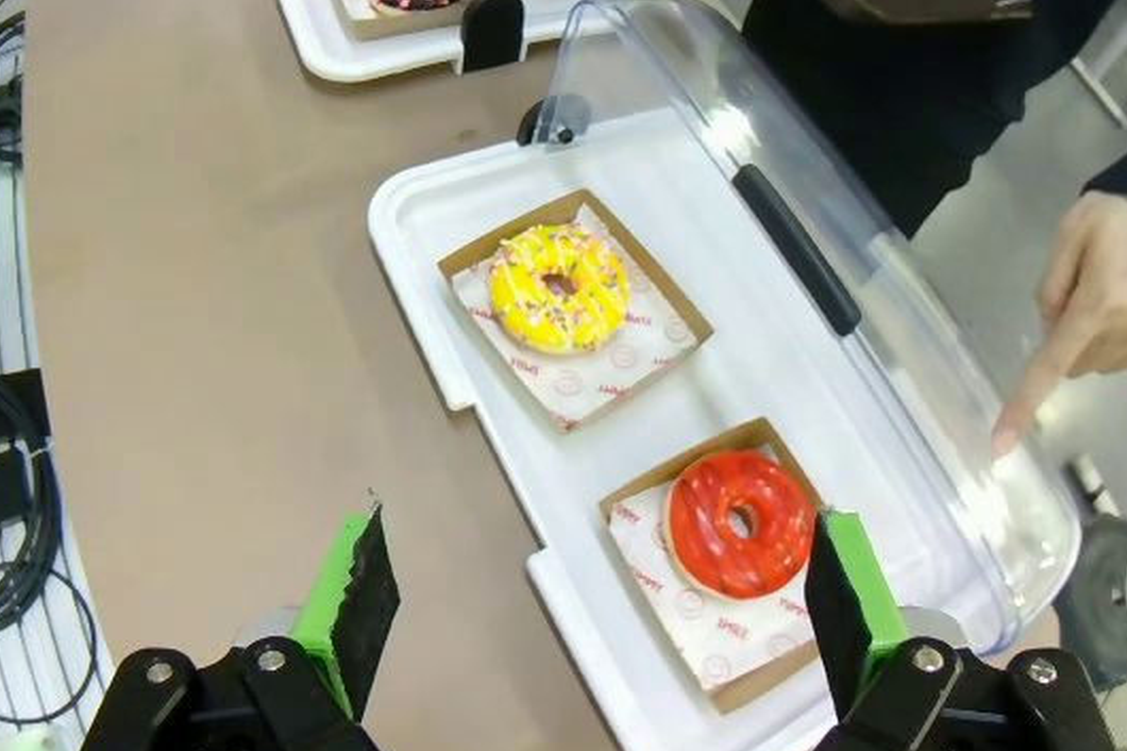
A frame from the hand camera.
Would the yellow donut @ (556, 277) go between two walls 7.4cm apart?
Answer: No
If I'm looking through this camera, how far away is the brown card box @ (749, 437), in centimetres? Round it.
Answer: 48cm
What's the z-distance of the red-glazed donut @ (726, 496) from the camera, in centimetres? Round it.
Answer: 45cm
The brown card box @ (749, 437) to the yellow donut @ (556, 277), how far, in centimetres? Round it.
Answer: 16cm
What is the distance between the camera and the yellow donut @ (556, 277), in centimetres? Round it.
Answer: 51cm
